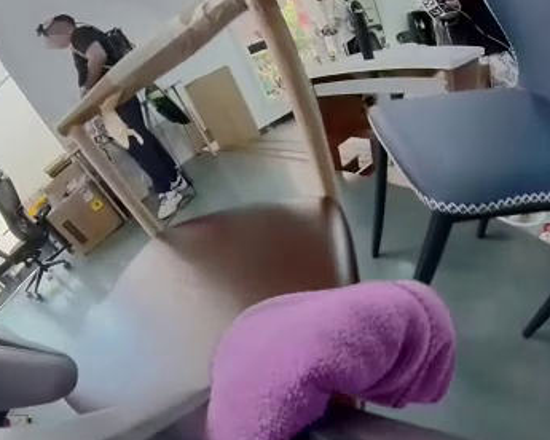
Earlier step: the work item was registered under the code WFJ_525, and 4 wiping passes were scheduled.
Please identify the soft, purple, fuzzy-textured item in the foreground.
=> A purple cloth
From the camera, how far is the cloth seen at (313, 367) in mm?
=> 57
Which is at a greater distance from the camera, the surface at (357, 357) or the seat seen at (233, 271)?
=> seat seen at (233, 271)
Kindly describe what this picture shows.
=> The picture shows an indoor room with chairs in the foreground, a fuzzy fabric item near the camera, and a person standing in the background near some boxes.
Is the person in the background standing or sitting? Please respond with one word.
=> Standing
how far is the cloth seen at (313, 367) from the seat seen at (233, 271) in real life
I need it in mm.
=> 218
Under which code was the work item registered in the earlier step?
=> WFJ_525
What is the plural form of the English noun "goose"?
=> Geese
